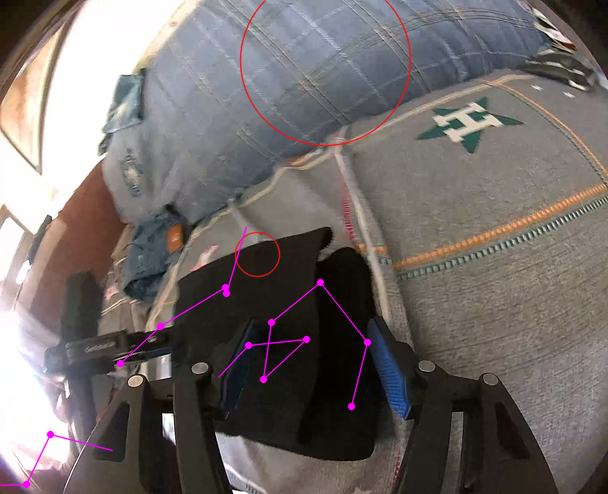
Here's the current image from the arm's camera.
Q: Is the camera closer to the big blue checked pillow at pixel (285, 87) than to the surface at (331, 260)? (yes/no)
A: no
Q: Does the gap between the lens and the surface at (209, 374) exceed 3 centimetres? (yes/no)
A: yes
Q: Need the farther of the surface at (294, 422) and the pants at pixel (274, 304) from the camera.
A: pants at pixel (274, 304)
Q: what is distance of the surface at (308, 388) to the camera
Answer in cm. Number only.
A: 10.7
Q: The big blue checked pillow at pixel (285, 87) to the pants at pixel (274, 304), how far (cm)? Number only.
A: 36.9
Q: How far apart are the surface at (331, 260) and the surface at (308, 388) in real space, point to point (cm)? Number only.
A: 8.0
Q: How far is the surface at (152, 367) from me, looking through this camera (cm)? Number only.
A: 32.7
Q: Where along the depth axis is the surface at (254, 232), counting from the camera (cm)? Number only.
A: 29.3
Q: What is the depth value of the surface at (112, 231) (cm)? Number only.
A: 68.2
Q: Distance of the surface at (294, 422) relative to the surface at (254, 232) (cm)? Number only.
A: 23.5
